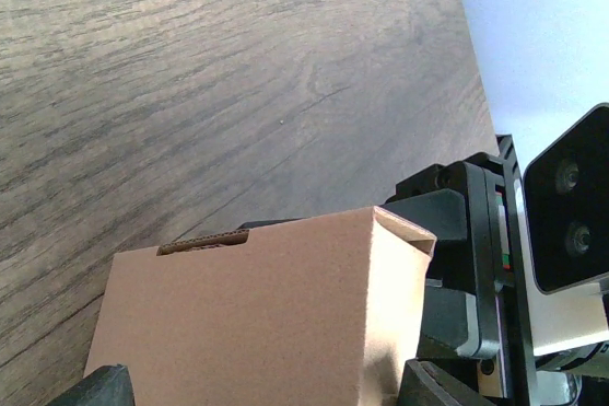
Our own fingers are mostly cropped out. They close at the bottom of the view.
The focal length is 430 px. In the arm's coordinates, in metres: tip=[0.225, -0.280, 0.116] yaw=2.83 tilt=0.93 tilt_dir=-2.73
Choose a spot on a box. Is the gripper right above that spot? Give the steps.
Box: at (265, 339)
Where the gripper would land: (266, 389)
Error right in the image ≈ 0.006 m
Error up in the image ≈ 0.009 m
Image right, in the arm's axes = (cos(yaw), sin(yaw)) = (cos(2.83), sin(2.83)) = (-0.952, 0.307)
Image up, in the arm's axes = (-sin(yaw), cos(yaw)) = (-0.307, -0.952)
Move = error right · image right + error up · image up = 0.006 · (-0.952, 0.307) + 0.009 · (-0.307, -0.952) = (-0.008, -0.007) m
New position = tip + move = (0.225, -0.280) + (-0.008, -0.007) = (0.217, -0.287) m
Length of the move = √((-0.008)² + (-0.007)²) = 0.011 m
Lined up (within 0.02 m)? 0.011 < 0.02, so yes
